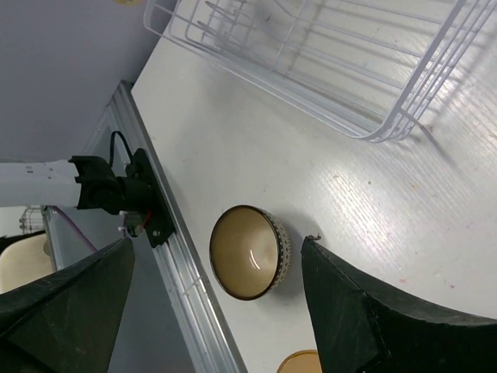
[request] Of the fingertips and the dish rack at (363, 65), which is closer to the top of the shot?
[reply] The dish rack at (363, 65) is closer to the top edge than the fingertips.
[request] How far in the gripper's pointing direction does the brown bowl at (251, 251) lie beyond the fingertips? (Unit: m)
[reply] 0.162 m or so.
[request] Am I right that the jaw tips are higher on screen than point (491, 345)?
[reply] Yes.
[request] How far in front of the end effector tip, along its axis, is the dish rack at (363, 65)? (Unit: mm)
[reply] 276 mm along the approach axis.
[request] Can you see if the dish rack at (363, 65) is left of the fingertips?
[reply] No.
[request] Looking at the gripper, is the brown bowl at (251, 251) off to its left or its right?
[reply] right
